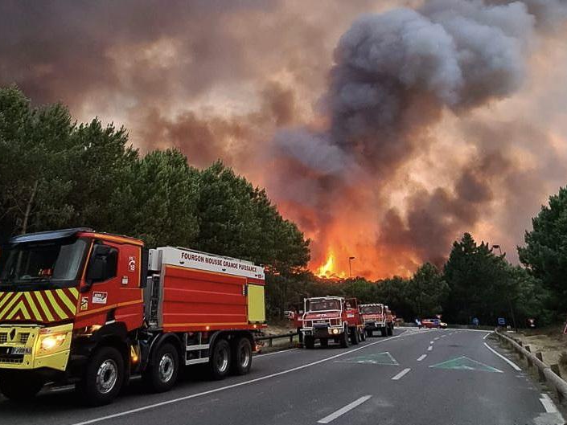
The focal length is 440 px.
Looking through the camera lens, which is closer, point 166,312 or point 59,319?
point 59,319

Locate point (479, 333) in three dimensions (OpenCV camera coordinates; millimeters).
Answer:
(19782, 12260, 44632)

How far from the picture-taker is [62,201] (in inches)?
910

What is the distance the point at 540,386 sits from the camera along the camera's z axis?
11.5 m

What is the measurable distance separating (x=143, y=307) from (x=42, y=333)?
2.55 meters

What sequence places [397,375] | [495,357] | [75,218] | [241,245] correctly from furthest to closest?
1. [241,245]
2. [75,218]
3. [495,357]
4. [397,375]

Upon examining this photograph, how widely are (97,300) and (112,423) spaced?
2517mm

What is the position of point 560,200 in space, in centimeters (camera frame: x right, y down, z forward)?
(2282, -99, 3654)

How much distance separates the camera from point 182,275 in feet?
37.2

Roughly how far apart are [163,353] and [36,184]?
1502 centimetres

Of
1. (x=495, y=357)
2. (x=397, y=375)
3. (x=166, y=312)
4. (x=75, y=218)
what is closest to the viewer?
(x=166, y=312)

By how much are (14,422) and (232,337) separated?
7107mm

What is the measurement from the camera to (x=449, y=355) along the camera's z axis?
62.9ft

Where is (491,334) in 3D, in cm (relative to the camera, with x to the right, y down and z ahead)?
(1986, 1167, 4223)

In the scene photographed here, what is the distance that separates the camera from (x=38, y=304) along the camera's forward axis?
8.09 metres

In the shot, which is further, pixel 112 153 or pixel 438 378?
pixel 112 153

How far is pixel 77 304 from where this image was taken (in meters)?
8.19

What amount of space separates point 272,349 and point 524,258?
28156mm

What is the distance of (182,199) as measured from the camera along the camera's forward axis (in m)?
28.6

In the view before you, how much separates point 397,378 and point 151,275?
7.39 metres

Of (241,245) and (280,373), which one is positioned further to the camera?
(241,245)

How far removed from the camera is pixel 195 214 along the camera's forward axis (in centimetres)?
3399

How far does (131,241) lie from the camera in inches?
393
